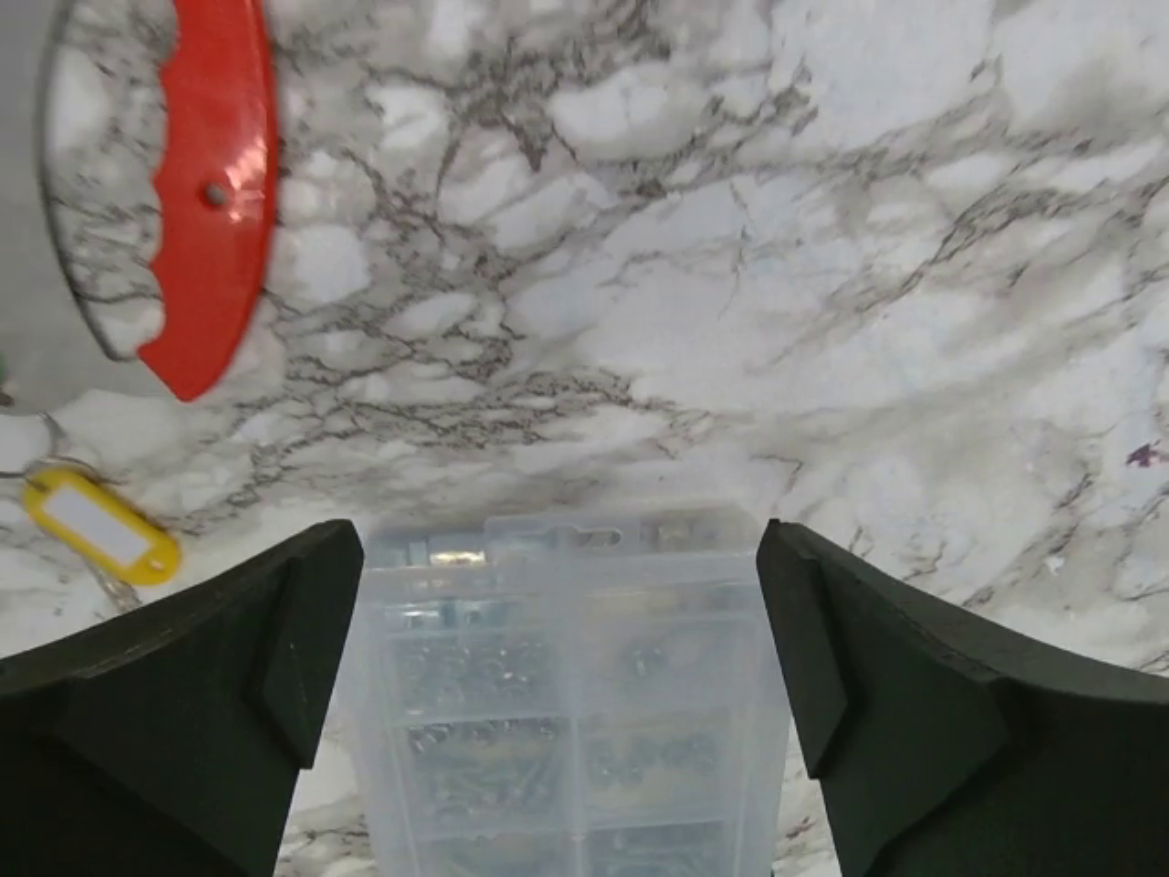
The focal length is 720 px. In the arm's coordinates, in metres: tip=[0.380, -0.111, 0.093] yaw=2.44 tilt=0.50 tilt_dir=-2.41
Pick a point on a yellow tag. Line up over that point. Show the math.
Yellow tag: pixel (66, 503)
Where the gripper would land: (549, 417)
Gap right in the picture ≈ -0.148 m
Gap up in the picture ≈ -0.024 m
Picture right, in the arm's axes = (cos(yaw), sin(yaw)) = (cos(2.44), sin(2.44)) = (-0.764, 0.645)
Picture up, in the arm's axes = (-sin(yaw), cos(yaw)) = (-0.645, -0.764)
Move = gap right × picture right + gap up × picture up = -0.148 × (-0.764, 0.645) + (-0.024) × (-0.645, -0.764) = (0.129, -0.077) m
New position = tip + move = (0.380, -0.111) + (0.129, -0.077) = (0.509, -0.188) m
Length of the move = √(0.129² + (-0.077)²) = 0.150 m
Already lined up (within 0.02 m)? 0.150 ≥ 0.02, so no
